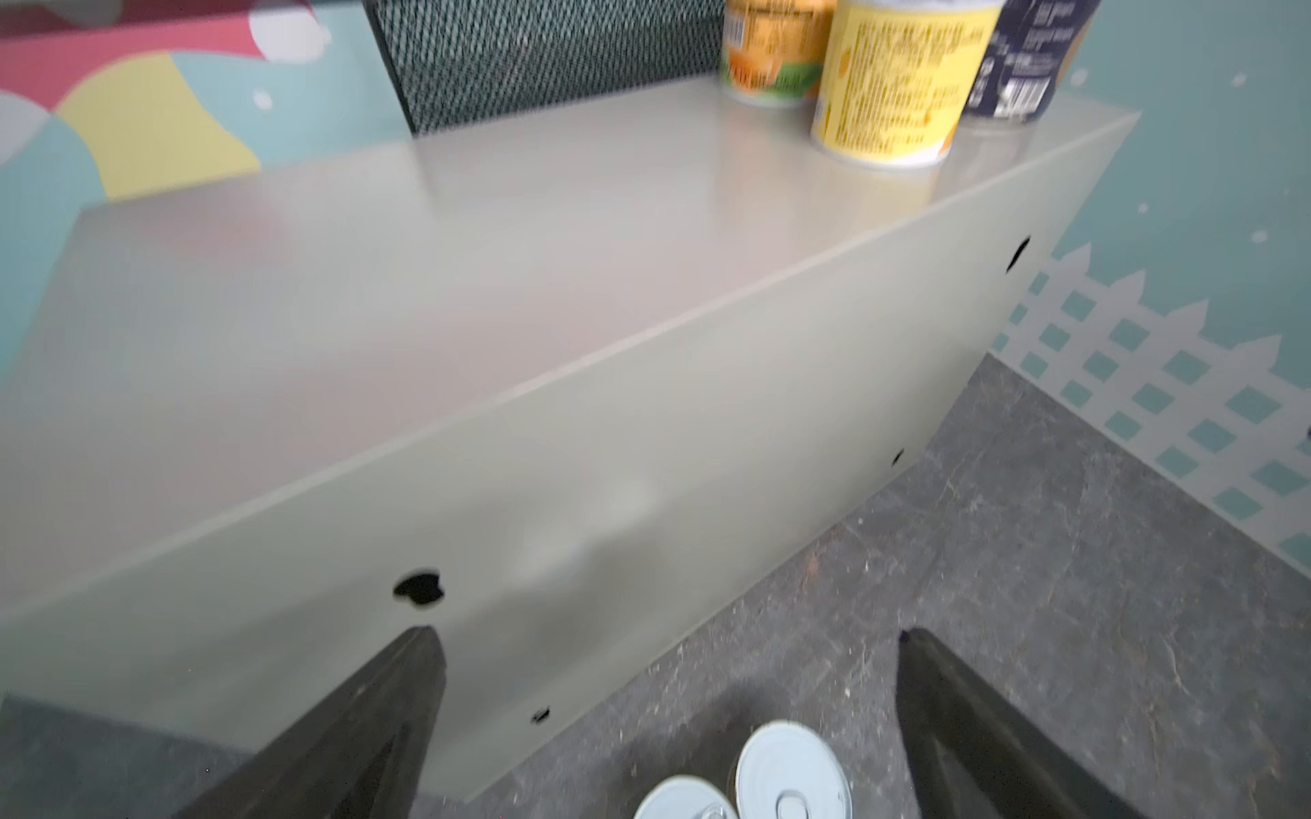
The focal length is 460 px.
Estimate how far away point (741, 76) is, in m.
0.288
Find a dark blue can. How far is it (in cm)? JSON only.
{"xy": [1040, 29], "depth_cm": 23.5}
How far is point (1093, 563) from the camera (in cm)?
46.2
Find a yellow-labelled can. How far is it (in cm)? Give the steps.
Location: (903, 58)
Edge pixels: (825, 61), (969, 89)
Size in pixels = √((969 - 825)² + (89 - 61)²) = 147 px
True size ≈ 6.9 cm
Distance from the camera = focal length × true size / size in pixels = 460 × 6.9 / 147 = 21.6 cm
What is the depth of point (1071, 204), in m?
0.308
